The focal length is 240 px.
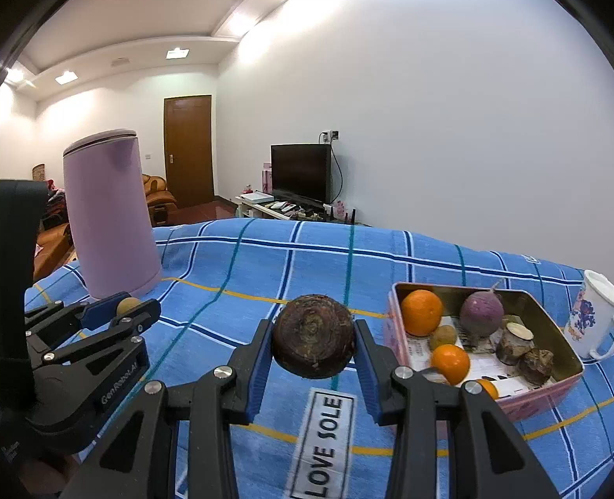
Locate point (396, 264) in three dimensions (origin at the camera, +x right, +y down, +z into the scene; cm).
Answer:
(11.2, 1.9, 28.8)

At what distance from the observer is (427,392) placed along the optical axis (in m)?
0.06

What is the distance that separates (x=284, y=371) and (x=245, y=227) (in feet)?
0.74

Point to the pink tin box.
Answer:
[543,390]

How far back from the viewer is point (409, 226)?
1.38 m

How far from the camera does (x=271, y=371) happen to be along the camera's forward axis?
0.18 metres

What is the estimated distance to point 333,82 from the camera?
1531 millimetres

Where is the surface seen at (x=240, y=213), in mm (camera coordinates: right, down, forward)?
(-734, -404, 2565)

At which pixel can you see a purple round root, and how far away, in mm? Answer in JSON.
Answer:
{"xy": [481, 312], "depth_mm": 190}

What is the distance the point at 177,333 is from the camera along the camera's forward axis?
0.693 ft

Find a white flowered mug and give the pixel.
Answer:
[596,320]

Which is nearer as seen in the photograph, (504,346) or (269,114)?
(504,346)

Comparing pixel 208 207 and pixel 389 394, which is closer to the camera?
pixel 389 394

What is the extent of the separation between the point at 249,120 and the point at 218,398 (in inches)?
126.25

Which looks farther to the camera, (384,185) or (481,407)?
(384,185)

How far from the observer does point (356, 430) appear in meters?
0.13

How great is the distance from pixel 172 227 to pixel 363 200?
140.6 centimetres

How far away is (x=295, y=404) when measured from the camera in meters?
0.15

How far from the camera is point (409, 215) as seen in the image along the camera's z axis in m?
1.36

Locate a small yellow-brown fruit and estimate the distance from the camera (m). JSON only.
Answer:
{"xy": [444, 336], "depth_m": 0.188}

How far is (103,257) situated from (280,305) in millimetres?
243

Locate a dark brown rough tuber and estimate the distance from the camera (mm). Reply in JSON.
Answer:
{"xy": [313, 341], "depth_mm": 99}
